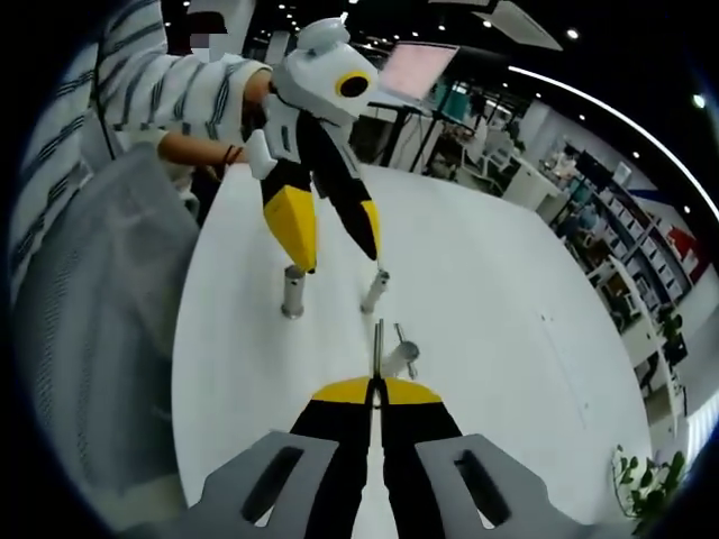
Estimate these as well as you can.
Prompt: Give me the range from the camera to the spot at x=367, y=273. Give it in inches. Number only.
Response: 12.5

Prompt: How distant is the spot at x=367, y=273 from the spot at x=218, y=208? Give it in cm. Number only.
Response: 26.1

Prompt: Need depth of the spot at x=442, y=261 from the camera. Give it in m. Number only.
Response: 0.387

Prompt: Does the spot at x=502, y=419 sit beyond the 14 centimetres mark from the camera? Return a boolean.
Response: True

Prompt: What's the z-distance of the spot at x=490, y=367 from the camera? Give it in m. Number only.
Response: 0.272

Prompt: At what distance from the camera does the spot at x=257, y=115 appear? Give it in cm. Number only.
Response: 12.6

